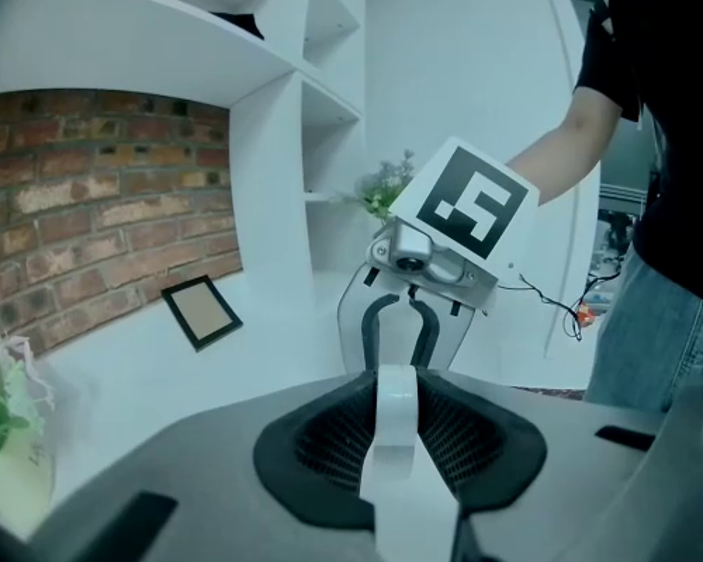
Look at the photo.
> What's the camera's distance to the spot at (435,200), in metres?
~0.11 m.
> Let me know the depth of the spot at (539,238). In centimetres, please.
~65 cm.
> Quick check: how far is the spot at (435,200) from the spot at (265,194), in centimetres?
~41 cm.
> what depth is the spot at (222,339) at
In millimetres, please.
~398 mm.
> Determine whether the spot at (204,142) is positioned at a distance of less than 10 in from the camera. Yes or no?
No.
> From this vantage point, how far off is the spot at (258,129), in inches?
~15 in.
